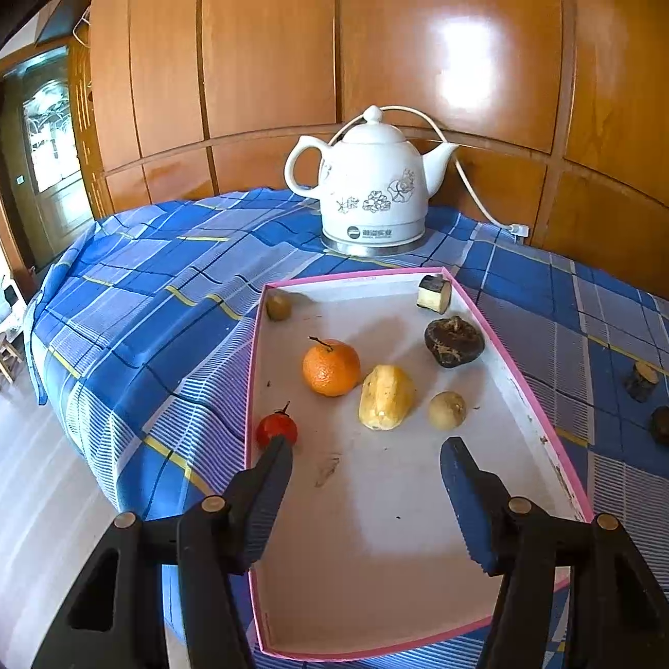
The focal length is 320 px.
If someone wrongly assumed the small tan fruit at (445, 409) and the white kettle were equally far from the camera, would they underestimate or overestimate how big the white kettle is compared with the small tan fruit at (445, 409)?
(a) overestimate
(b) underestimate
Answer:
(b) underestimate
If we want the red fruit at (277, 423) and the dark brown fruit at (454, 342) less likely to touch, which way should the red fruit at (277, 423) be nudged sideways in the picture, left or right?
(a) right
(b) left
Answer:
(b) left
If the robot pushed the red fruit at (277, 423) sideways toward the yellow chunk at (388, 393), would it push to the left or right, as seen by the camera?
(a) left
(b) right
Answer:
(b) right
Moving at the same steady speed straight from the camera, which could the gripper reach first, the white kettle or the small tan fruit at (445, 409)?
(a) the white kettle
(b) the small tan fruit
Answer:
(b) the small tan fruit
